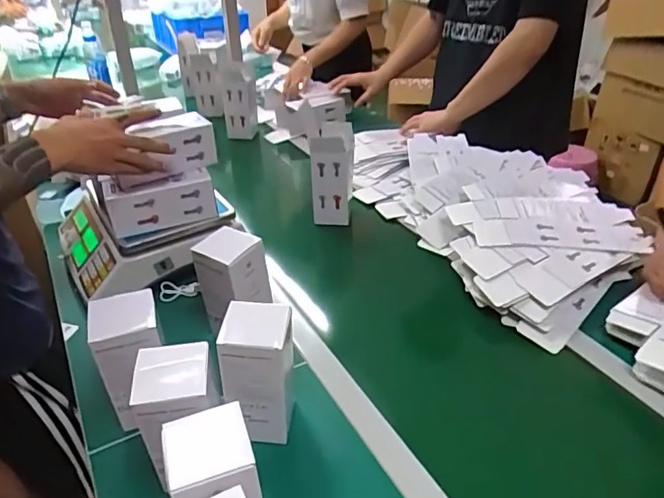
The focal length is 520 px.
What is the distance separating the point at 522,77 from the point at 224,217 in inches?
29.29

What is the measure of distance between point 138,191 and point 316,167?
13.69 inches

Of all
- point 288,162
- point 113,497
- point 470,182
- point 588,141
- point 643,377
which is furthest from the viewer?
point 588,141

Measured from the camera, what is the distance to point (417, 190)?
1.056m

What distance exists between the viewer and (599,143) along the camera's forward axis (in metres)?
2.536

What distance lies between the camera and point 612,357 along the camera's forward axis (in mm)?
734

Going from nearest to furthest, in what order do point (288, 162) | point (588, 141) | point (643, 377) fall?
point (643, 377)
point (288, 162)
point (588, 141)

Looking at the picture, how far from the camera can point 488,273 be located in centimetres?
82.3

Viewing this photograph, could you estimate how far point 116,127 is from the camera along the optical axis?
0.711 metres

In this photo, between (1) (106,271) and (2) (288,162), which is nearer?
(1) (106,271)

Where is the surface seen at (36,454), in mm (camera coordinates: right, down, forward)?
(-484, 337, 854)

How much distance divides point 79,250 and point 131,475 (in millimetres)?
445

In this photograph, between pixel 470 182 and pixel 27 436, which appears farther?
pixel 470 182

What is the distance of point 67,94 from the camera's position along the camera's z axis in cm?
91.1

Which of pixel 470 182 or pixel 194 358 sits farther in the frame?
pixel 470 182

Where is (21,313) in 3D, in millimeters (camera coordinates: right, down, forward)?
(-449, 94, 754)

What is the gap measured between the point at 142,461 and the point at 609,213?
33.43 inches

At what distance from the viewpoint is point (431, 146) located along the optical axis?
47.31 inches

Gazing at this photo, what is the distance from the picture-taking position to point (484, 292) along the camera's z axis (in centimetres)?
80.9

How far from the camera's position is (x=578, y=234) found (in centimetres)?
87.9

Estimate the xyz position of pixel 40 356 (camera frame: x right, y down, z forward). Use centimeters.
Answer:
(-42.8, 15.8, 76.5)

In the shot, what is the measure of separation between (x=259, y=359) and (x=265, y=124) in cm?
104.9

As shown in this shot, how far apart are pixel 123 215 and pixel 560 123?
109.5 centimetres
